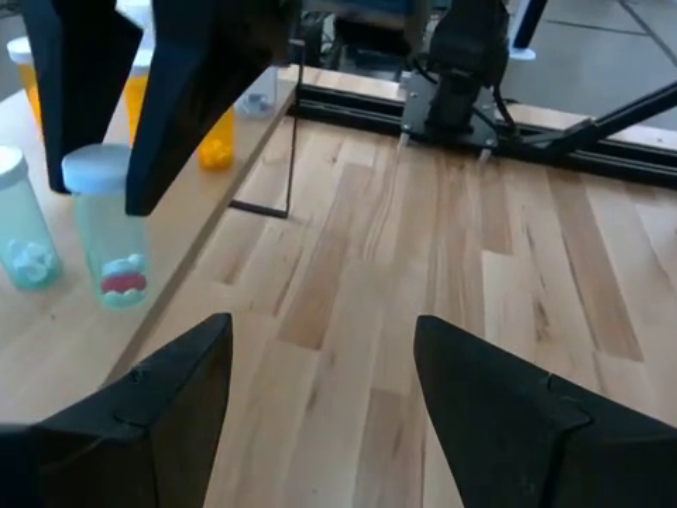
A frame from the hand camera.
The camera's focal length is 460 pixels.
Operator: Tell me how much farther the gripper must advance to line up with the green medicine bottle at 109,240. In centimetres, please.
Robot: 6.1 centimeters
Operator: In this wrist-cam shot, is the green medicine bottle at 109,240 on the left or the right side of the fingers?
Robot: left
